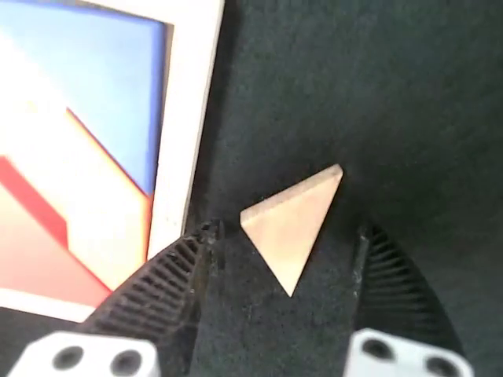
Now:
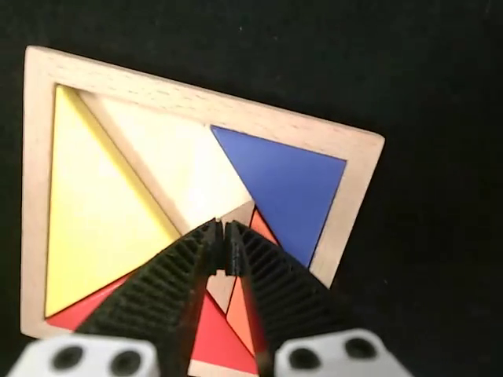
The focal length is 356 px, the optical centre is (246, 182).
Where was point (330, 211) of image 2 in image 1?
[168, 108]
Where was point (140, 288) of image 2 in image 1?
on the gripper
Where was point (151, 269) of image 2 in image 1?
on the gripper
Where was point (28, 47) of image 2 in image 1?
out of view
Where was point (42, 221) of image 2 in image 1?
out of view
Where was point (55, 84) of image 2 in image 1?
out of view
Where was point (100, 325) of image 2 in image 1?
on the gripper
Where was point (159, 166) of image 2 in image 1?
out of view
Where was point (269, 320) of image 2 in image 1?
on the gripper
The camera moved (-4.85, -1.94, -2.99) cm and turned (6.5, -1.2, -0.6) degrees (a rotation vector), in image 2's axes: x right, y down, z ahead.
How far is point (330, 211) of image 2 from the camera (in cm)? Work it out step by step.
Same point in image 1: (168, 108)
Lens distortion: small
Without the rotation = (168, 108) rotated by (-6.5, 1.2, 0.6) degrees = (178, 149)
Parallax in x = 178 - 330 = -152 px
Pixels from centre = 178 - 246 = -68 px
Depth = (focal length * move right - pixels from centre * move ahead) / parallax = (356 * (-4.85) - (-68) * (-2.99)) / (-152) = (-1726.6 - 203.32) / (-152) = -1929.92 / (-152) = 12.7 cm
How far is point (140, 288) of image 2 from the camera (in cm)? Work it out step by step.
Same point in image 1: it moves with the camera, so can't triangulate
Depth by eye: about 9.4 cm
